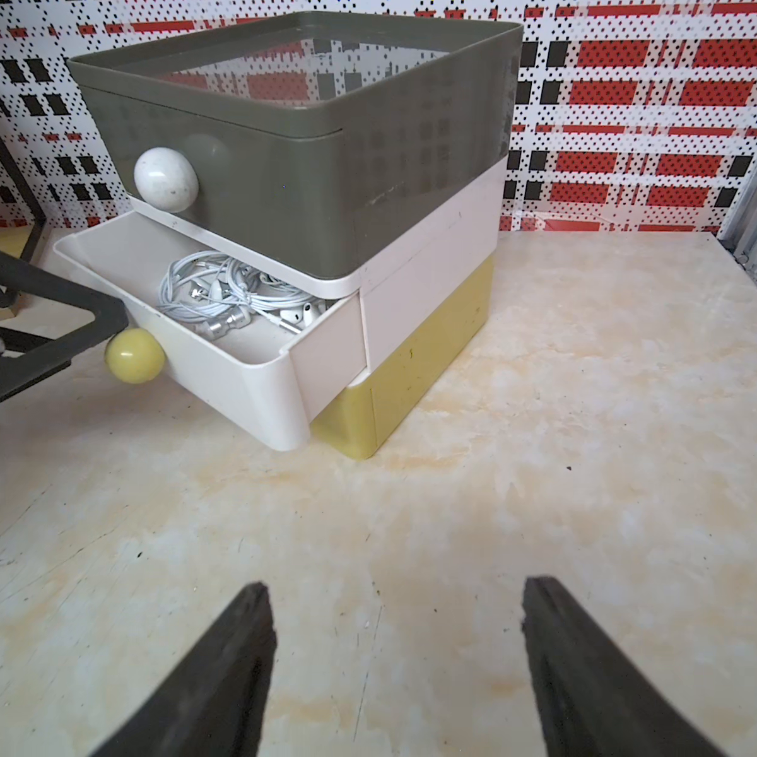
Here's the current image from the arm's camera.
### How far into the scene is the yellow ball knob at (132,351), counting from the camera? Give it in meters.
0.225 meters.

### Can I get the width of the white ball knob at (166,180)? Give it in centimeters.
2.8 centimeters.

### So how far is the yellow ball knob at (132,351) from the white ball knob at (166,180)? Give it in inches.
3.3 inches.

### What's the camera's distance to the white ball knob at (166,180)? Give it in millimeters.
210 millimeters.

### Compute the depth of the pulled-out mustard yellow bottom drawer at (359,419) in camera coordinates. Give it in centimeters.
27.7 centimeters.

